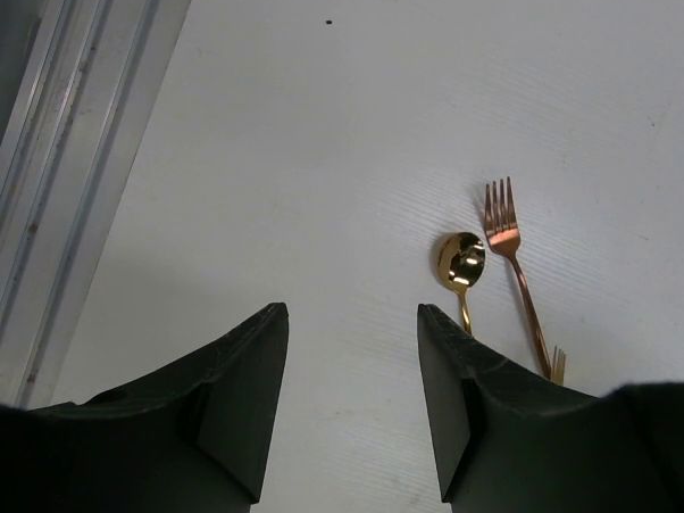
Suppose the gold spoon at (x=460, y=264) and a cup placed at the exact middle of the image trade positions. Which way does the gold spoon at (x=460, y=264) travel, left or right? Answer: left
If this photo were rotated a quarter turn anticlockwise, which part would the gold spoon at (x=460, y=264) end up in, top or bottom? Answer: top
